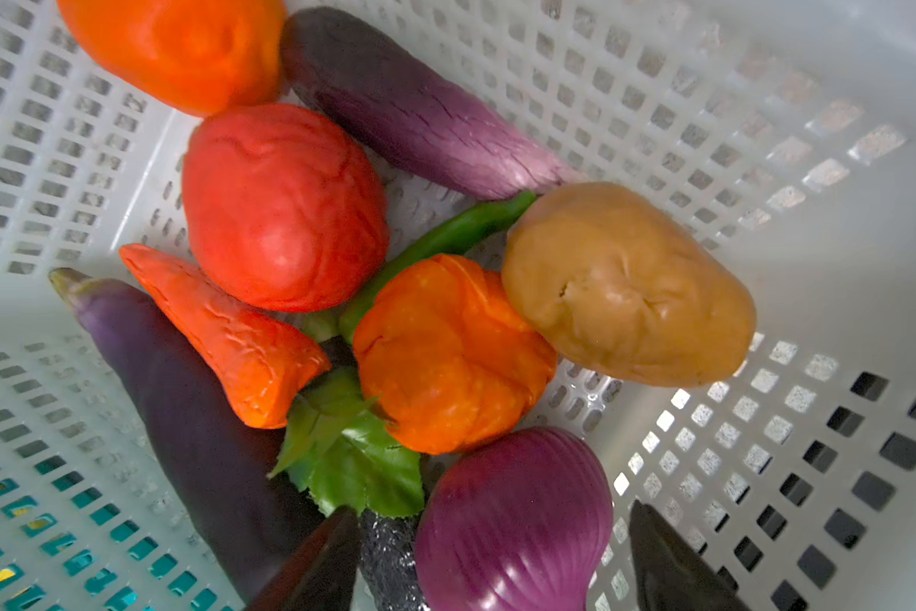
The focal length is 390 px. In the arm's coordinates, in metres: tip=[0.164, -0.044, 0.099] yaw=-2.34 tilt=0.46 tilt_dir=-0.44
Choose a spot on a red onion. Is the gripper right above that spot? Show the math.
Red onion: pixel (515, 563)
Where the gripper would land: (500, 467)
Offset right in the picture: about 0.005 m
Offset up in the picture: about -0.021 m
Picture right, in the arm's axes = (cos(yaw), sin(yaw)) = (cos(-2.34), sin(-2.34)) = (-0.696, -0.718)
Picture up, in the arm's axes = (-sin(yaw), cos(yaw)) = (0.718, -0.696)
Move = offset right * picture right + offset up * picture up = 0.005 * (-0.696, -0.718) + (-0.021) * (0.718, -0.696) = (-0.019, 0.011) m
Goal = tip + move = (0.164, -0.044) + (-0.019, 0.011) = (0.145, -0.033) m
Distance to move = sqrt((-0.019)^2 + 0.011^2) = 0.022 m
Lined up (within 0.02 m)? 0.022 >= 0.02, so no
